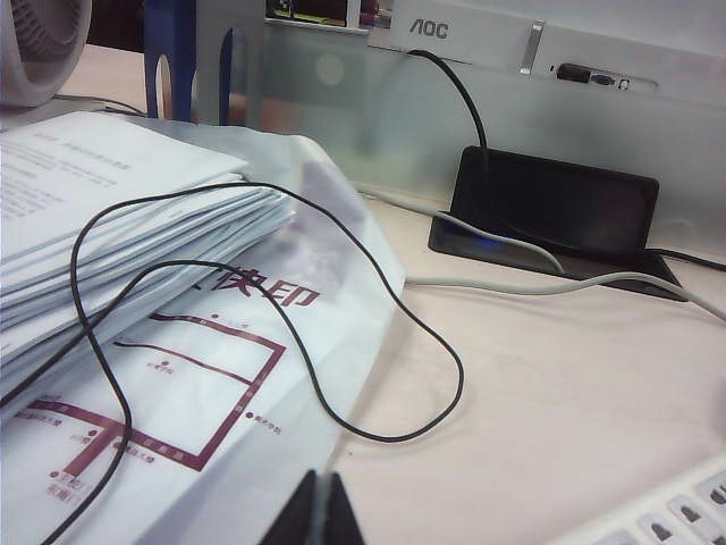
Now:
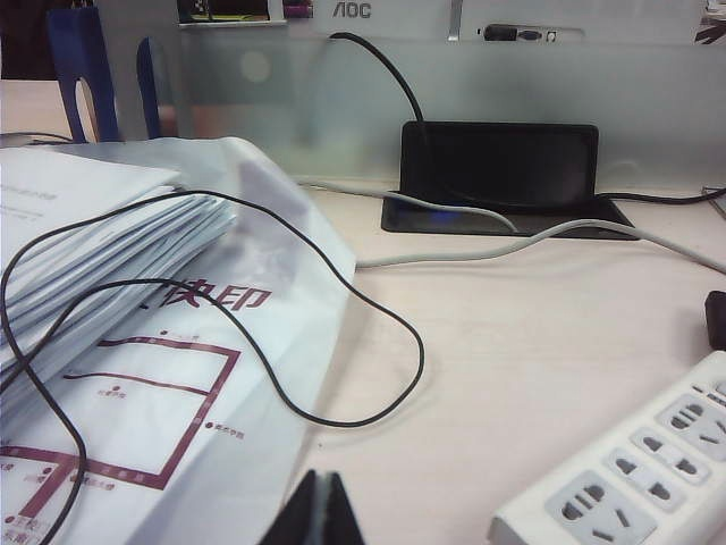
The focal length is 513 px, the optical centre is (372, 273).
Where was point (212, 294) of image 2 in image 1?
[264, 286]
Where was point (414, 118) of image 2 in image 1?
[477, 144]
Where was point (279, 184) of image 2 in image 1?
[340, 189]
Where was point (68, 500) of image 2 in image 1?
[111, 465]
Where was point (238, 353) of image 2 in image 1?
[283, 349]
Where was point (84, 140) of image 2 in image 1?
[156, 115]
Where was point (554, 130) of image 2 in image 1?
[615, 177]
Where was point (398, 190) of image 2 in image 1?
[449, 211]
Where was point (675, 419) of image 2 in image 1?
[715, 493]
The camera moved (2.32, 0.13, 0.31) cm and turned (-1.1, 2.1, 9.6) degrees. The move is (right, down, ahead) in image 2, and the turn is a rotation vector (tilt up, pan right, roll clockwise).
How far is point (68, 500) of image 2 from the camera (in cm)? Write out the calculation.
In image 1: (111, 465)
Lens distortion: small
Without the rotation = (111, 465) rotated by (1.1, -2.1, -9.6) degrees = (125, 500)
Shift in x = 125 - 68 = 57 px
Pixels from centre = 125 - 372 = -247 px
Depth = (focal length · move right - pixels from centre · move ahead) / shift = (513 · 2.32 - (-247) · 0.31) / 57 = (1190.16 - (-76.57)) / 57 = 1266.73 / 57 = 22.2 cm
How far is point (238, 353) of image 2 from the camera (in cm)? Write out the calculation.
In image 1: (283, 349)
Lens distortion: small
Without the rotation = (283, 349) rotated by (1.1, -2.1, -9.6) degrees = (277, 355)
Shift in x = 277 - 238 = 39 px
Pixels from centre = 277 - 372 = -95 px
Depth = (focal length · move right - pixels from centre · move ahead) / shift = (513 · 2.32 - (-95) · 0.31) / 39 = (1190.16 - (-29.45)) / 39 = 1219.61 / 39 = 31.3 cm
